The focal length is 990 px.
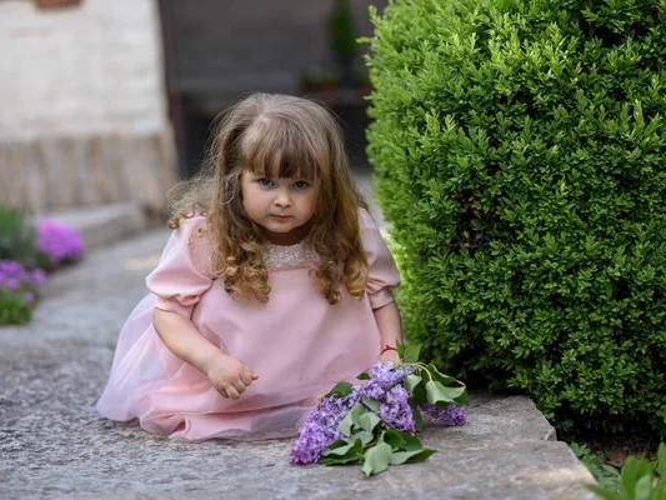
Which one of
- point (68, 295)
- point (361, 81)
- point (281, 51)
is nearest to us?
point (68, 295)

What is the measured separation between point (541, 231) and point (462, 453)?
0.71 metres

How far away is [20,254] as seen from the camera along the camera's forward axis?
6.22 meters

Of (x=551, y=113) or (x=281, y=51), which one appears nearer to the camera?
(x=551, y=113)

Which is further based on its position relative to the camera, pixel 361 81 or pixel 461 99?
pixel 361 81

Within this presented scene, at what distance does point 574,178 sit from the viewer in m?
2.83

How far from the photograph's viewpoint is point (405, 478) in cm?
241

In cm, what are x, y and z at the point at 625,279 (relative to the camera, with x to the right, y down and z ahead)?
(85, 9, 289)

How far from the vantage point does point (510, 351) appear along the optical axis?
10.1 ft

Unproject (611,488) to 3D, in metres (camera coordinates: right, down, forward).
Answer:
(0.73, 0.62, 2.60)

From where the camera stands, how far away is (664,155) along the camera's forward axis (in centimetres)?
279

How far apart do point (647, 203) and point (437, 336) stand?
0.82 m

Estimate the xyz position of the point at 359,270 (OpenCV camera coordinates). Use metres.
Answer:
(0.08, 0.07, 3.12)

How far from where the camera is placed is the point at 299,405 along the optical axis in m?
3.08

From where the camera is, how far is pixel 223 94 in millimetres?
15240

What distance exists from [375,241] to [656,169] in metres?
0.89

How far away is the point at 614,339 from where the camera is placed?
9.74 feet

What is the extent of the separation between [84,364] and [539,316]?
215 centimetres

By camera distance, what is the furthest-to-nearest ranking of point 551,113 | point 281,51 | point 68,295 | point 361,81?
1. point 281,51
2. point 361,81
3. point 68,295
4. point 551,113

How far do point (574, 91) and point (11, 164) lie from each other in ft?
22.5

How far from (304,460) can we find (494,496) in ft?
1.87

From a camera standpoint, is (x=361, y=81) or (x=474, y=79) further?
(x=361, y=81)

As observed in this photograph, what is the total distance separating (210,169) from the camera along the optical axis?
3.27 meters
